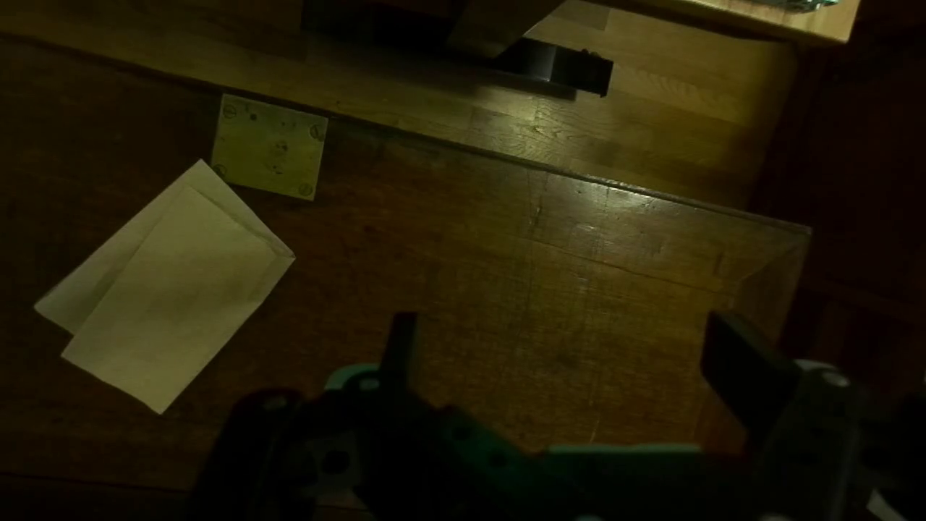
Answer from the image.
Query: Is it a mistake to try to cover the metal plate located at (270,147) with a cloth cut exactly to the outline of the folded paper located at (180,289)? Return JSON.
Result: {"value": "no"}
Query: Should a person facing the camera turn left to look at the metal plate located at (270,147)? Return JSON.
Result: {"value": "no"}
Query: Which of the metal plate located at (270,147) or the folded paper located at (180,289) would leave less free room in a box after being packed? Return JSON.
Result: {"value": "the folded paper"}
